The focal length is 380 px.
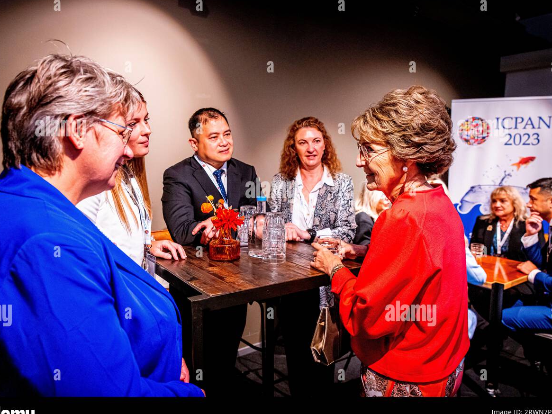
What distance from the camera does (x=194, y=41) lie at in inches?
125

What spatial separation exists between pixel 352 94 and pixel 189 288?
3.43 metres

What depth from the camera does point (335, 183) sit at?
2.73 m

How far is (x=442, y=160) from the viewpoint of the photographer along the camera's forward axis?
4.67 feet

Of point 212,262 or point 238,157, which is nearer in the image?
point 212,262

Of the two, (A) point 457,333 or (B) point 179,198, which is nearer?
(A) point 457,333

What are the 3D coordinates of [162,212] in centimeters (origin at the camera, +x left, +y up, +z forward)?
(92, -5, 308)

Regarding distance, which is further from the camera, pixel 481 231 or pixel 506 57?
pixel 506 57

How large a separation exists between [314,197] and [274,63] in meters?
1.61

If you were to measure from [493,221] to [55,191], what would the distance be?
428 cm

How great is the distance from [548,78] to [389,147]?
5873 mm

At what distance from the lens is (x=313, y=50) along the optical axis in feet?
12.9

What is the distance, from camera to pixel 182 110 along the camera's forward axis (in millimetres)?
3159

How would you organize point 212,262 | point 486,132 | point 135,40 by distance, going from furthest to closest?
point 486,132, point 135,40, point 212,262

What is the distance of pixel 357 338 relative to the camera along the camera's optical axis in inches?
56.8

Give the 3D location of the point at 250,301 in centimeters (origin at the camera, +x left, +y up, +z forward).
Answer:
(10, -36, 146)

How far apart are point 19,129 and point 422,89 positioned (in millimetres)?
1271

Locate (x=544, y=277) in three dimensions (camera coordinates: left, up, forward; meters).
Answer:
(-1.91, -0.50, 2.73)

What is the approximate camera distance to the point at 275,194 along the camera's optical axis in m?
2.84

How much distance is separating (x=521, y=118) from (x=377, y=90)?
6.55 ft

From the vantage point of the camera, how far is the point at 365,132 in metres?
1.44

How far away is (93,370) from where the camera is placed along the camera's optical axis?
2.34 feet
